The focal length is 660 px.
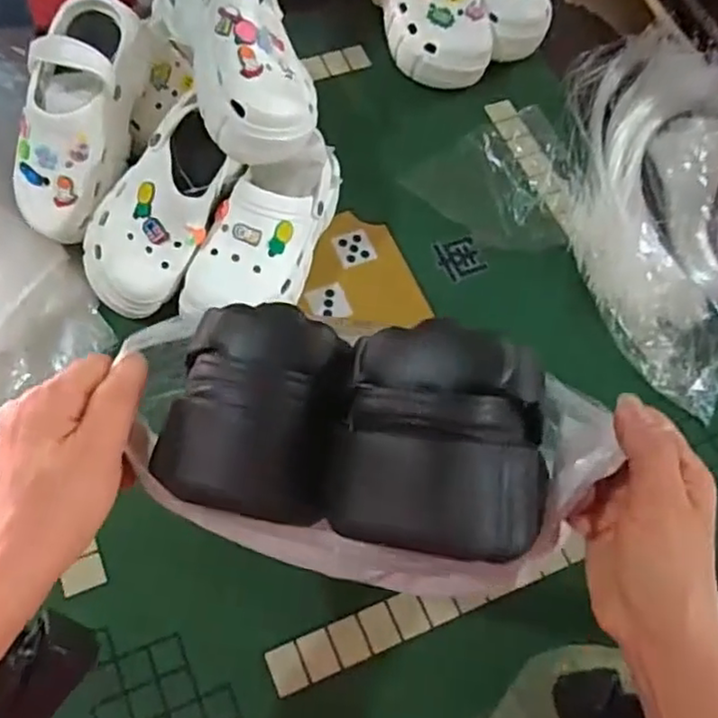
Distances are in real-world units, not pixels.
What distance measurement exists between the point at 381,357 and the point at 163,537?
38.4 centimetres

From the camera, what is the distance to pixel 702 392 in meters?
0.76

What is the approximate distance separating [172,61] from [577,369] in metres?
0.58

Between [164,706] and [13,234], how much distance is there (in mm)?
500

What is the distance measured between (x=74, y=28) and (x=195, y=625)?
60.1 cm

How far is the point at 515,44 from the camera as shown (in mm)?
914

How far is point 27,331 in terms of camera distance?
63.5cm

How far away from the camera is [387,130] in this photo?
862mm

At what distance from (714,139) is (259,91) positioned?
64.2cm

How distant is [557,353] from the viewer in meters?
0.78

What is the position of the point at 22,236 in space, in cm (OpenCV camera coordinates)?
(-36.8, -13.4, 69.2)

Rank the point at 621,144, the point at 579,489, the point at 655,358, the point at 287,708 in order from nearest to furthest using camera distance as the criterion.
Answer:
the point at 579,489 → the point at 287,708 → the point at 655,358 → the point at 621,144

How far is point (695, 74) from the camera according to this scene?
972 mm

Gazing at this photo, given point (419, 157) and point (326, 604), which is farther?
point (419, 157)

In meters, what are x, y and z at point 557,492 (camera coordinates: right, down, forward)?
(0.094, 0.064, 0.324)

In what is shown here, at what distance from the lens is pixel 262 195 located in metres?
0.65

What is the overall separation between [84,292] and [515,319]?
0.49 metres

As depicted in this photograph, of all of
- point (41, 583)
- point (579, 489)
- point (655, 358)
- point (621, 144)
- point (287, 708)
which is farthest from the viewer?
point (621, 144)

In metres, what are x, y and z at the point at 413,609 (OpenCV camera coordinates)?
(0.051, 0.240, 0.634)

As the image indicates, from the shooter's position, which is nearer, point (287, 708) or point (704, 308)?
point (287, 708)

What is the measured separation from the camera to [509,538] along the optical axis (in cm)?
27.0

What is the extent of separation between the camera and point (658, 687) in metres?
0.30
